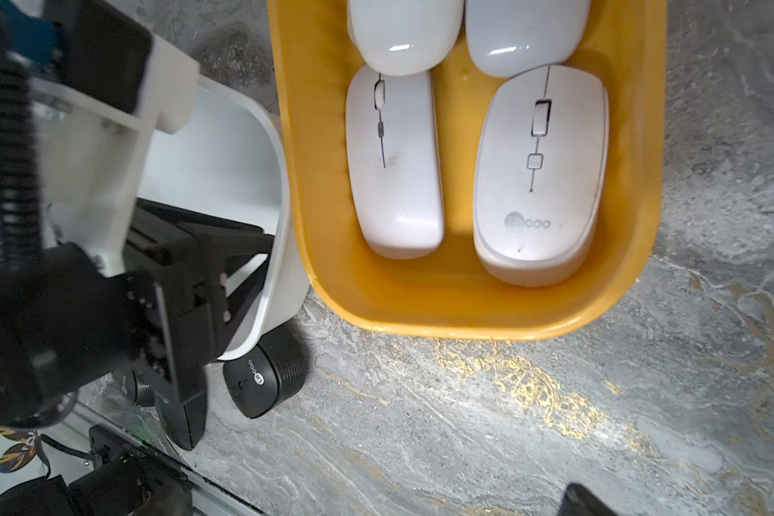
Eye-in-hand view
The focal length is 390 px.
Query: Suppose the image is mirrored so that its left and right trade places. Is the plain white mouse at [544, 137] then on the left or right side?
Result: left
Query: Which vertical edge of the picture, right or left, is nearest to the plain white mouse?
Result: right
